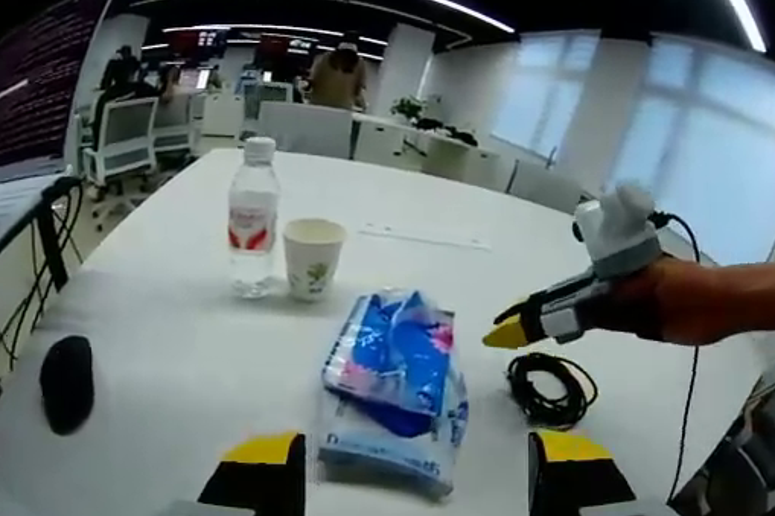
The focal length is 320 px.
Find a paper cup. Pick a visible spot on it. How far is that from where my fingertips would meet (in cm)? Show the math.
Where the fingertips would meet: pixel (412, 419), depth ≈ 12.4 cm
Paper cup: pixel (311, 261), depth ≈ 32.5 cm
Forward = object depth − fingertip depth = 32.5 − 12.4 = 20.1 cm
Right of the fingertips ≈ -11.0 cm
Down from the fingertips ≈ -8.7 cm
Distance = √(forward² + right² + down²) = √(20.1² + (-11.0)² + (-8.7)²) = 24.5 cm
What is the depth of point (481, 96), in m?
4.242
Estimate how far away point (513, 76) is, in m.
3.593
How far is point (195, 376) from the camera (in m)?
0.227
